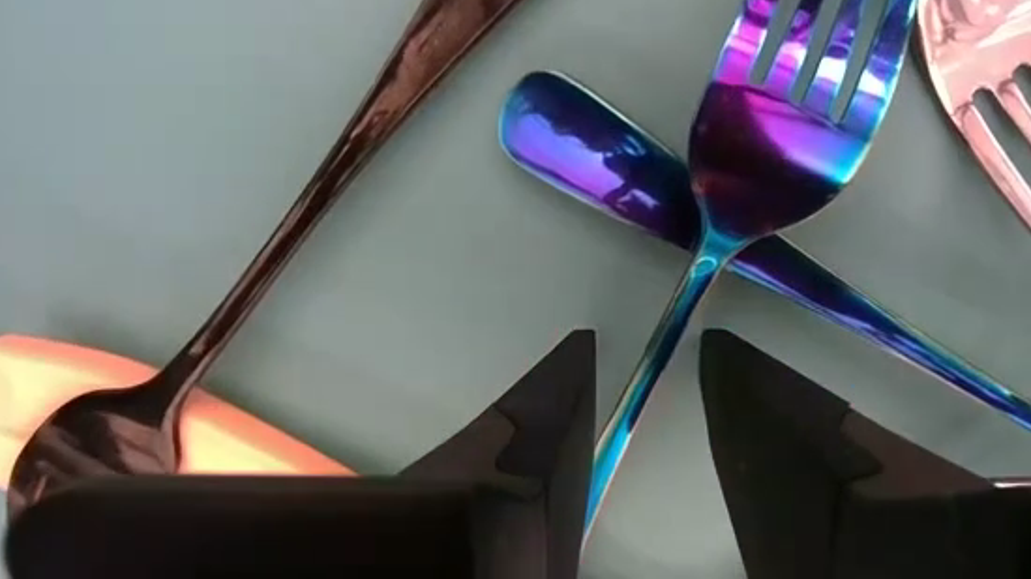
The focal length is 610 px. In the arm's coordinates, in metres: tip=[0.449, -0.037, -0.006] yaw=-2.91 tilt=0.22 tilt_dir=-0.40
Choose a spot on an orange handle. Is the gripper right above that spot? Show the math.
Orange handle: pixel (45, 388)
Where the gripper would land: (646, 353)
Gap right in the image ≈ -0.114 m
Gap up in the image ≈ -0.008 m
Image right, in the arm's axes = (cos(yaw), sin(yaw)) = (cos(-2.91), sin(-2.91)) = (-0.973, -0.230)
Image up, in the arm's axes = (-sin(yaw), cos(yaw)) = (0.230, -0.973)
Move = gap right × image right + gap up × image up = -0.114 × (-0.973, -0.230) + (-0.008) × (0.230, -0.973) = (0.109, 0.034) m
New position = tip + move = (0.449, -0.037) + (0.109, 0.034) = (0.558, -0.003) m
Length of the move = √(0.109² + 0.034²) = 0.114 m
Lined up (within 0.02 m)? 0.114 ≥ 0.02, so no
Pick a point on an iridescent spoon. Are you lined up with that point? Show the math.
Iridescent spoon: pixel (604, 158)
Where the gripper would land: (646, 353)
Gap right in the image ≈ -0.007 m
Gap up in the image ≈ 0.036 m
Image right, in the arm's axes = (cos(yaw), sin(yaw)) = (cos(-2.91), sin(-2.91)) = (-0.973, -0.230)
Image up, in the arm's axes = (-sin(yaw), cos(yaw)) = (0.230, -0.973)
Move = gap right × image right + gap up × image up = -0.007 × (-0.973, -0.230) + 0.036 × (0.230, -0.973) = (0.015, -0.033) m
New position = tip + move = (0.449, -0.037) + (0.015, -0.033) = (0.464, -0.070) m
Length of the move = √(0.015² + (-0.033)²) = 0.036 m
Lined up (within 0.02 m)? 0.036 ≥ 0.02, so no
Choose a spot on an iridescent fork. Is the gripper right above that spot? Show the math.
Iridescent fork: pixel (763, 160)
Where the gripper would land: (646, 353)
Gap right in the image ≈ 0.017 m
Gap up in the image ≈ 0.036 m
Image right, in the arm's axes = (cos(yaw), sin(yaw)) = (cos(-2.91), sin(-2.91)) = (-0.973, -0.230)
Image up, in the arm's axes = (-sin(yaw), cos(yaw)) = (0.230, -0.973)
Move = gap right × image right + gap up × image up = 0.017 × (-0.973, -0.230) + 0.036 × (0.230, -0.973) = (-0.008, -0.039) m
New position = tip + move = (0.449, -0.037) + (-0.008, -0.039) = (0.441, -0.076) m
Length of the move = √((-0.008)² + (-0.039)²) = 0.040 m
Lined up (within 0.02 m)? 0.040 ≥ 0.02, so no
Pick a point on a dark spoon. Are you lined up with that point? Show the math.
Dark spoon: pixel (342, 167)
Where the gripper would land: (646, 353)
Gap right in the image ≈ -0.054 m
Gap up in the image ≈ 0.034 m
Image right, in the arm's axes = (cos(yaw), sin(yaw)) = (cos(-2.91), sin(-2.91)) = (-0.973, -0.230)
Image up, in the arm's axes = (-sin(yaw), cos(yaw)) = (0.230, -0.973)
Move = gap right × image right + gap up × image up = -0.054 × (-0.973, -0.230) + 0.034 × (0.230, -0.973) = (0.060, -0.021) m
New position = tip + move = (0.449, -0.037) + (0.060, -0.021) = (0.509, -0.058) m
Length of the move = √(0.060² + (-0.021)²) = 0.064 m
Lined up (within 0.02 m)? 0.064 ≥ 0.02, so no
